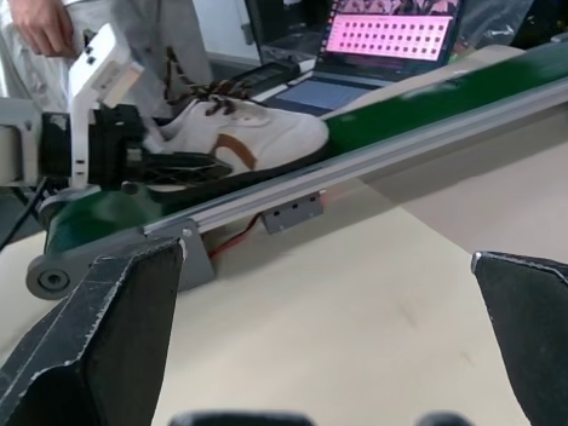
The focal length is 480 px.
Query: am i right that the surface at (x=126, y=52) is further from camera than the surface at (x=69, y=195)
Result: No.
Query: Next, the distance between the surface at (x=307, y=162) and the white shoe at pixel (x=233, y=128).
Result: Around 68 mm.
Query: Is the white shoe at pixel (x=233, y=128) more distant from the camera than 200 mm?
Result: Yes.
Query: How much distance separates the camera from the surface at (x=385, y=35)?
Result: Around 913 mm.
